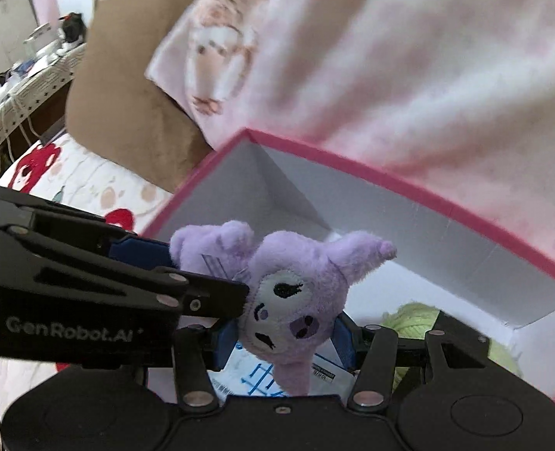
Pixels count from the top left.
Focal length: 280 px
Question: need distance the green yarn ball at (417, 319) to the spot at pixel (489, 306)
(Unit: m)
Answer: 0.098 m

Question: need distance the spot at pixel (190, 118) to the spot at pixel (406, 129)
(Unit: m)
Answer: 0.235 m

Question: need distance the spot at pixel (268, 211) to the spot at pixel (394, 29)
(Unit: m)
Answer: 0.218 m

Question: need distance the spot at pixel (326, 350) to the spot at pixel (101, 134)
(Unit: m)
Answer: 0.494 m

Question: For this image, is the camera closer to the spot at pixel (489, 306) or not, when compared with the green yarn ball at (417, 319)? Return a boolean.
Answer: false

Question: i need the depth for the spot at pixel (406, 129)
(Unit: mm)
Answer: It's 174 mm away.

